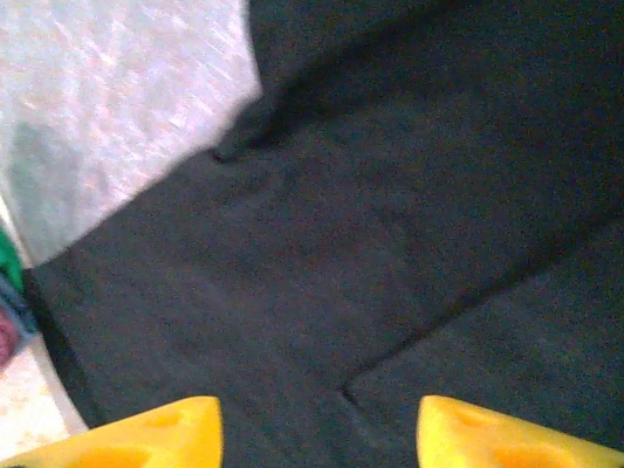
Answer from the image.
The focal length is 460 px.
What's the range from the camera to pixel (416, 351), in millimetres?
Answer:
163 mm
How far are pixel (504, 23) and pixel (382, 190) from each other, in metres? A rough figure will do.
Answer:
0.06 m
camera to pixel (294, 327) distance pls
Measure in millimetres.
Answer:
207 mm
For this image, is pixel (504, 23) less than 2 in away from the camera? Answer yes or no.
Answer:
No
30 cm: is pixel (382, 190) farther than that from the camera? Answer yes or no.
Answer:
No
